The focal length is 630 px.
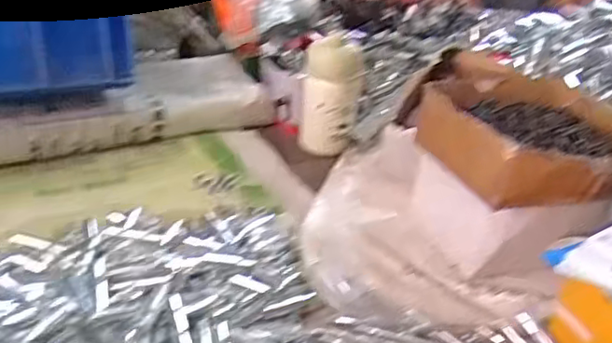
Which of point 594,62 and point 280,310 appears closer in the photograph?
point 280,310

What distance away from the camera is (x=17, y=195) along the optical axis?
650 millimetres

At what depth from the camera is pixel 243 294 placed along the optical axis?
1.648 feet

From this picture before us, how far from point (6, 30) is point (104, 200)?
0.648 feet

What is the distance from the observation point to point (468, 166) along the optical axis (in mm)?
533

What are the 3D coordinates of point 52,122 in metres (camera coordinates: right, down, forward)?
(-0.282, -0.055, 0.700)

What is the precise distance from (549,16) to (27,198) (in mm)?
1219

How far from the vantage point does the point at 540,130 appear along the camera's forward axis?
616mm

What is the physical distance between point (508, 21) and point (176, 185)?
72.5 cm

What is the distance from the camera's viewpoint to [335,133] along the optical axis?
2.547ft

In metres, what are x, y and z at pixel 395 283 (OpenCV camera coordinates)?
(0.081, 0.102, 0.572)

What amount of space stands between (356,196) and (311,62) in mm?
177

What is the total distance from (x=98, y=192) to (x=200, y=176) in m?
0.11

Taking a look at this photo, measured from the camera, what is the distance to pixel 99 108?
72.1cm

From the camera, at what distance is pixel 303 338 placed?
497 mm

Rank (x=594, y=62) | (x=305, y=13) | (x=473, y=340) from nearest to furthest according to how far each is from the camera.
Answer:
(x=473, y=340)
(x=594, y=62)
(x=305, y=13)

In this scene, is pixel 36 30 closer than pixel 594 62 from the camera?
Yes

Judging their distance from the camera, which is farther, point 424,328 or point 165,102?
point 165,102

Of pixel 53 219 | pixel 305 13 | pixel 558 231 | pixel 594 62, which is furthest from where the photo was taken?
pixel 305 13

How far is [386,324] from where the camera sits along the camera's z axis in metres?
0.52

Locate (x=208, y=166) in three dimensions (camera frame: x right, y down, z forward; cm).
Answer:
(-11.5, -0.6, 73.8)

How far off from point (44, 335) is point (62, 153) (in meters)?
0.35

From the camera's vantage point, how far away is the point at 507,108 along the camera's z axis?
642 mm
